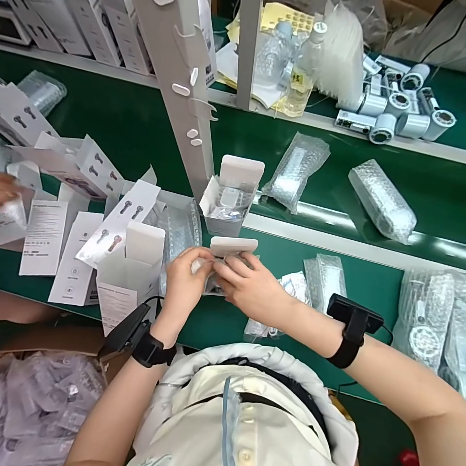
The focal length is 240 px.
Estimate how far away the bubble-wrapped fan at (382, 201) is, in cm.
59.1
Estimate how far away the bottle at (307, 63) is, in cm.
59.5
